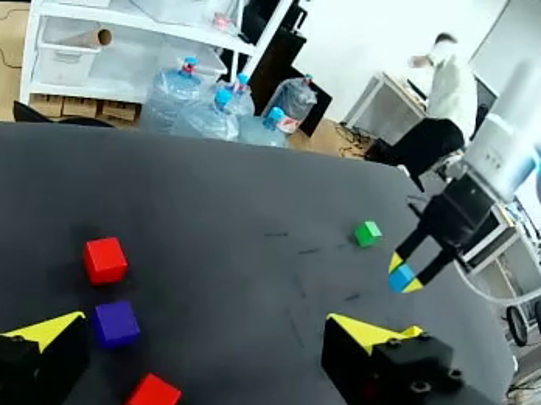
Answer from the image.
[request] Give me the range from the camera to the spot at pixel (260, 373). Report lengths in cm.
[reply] Its depth is about 29.2 centimetres.
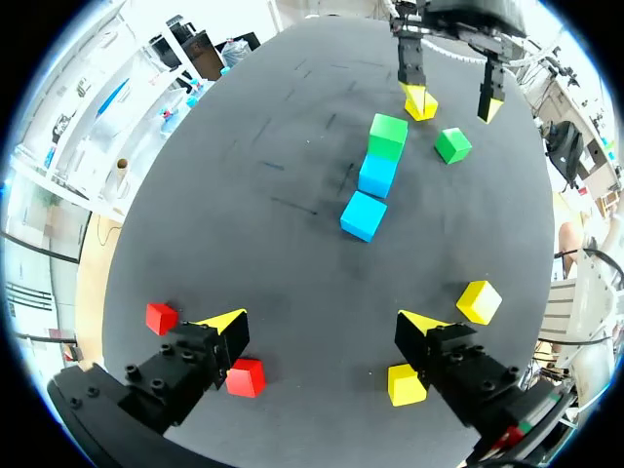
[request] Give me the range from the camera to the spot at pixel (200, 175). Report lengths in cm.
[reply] Its depth is about 23.5 centimetres.
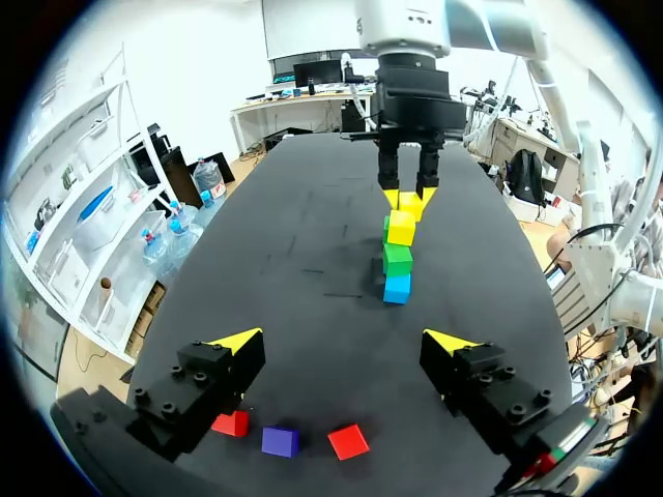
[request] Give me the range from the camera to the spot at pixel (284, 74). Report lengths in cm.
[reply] Its depth is about 237.5 centimetres.
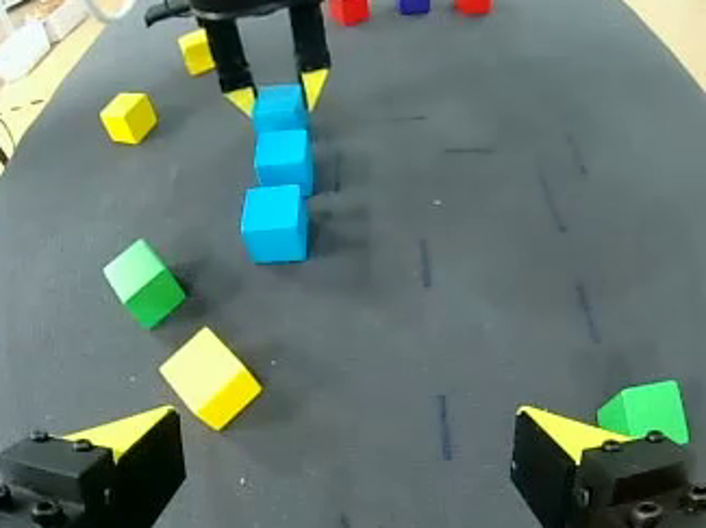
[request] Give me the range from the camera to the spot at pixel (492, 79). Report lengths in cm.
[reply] Its depth is about 33.7 centimetres.
